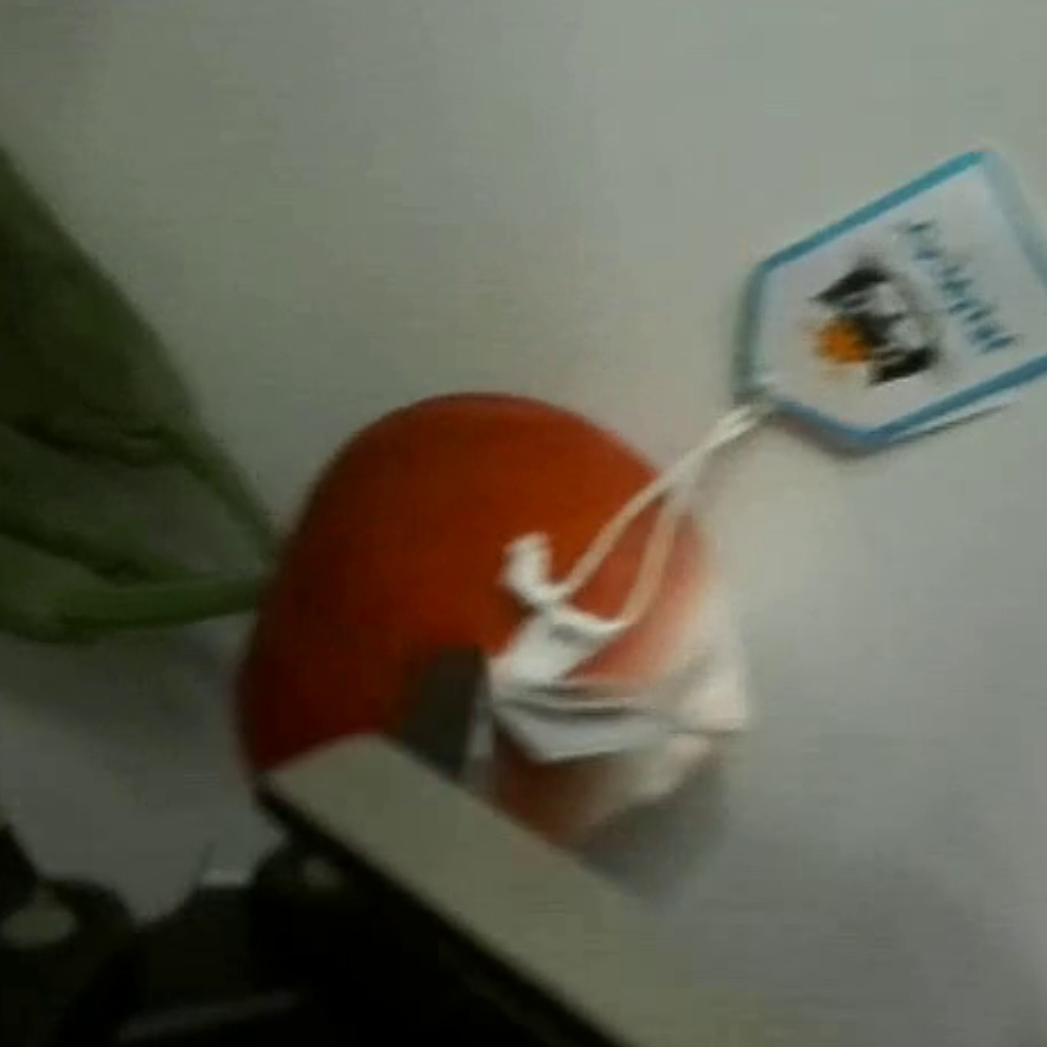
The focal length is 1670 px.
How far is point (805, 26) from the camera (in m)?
0.226
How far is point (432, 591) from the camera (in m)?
0.247
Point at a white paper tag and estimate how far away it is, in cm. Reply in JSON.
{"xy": [918, 310], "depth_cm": 24.2}
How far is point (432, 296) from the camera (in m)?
0.289
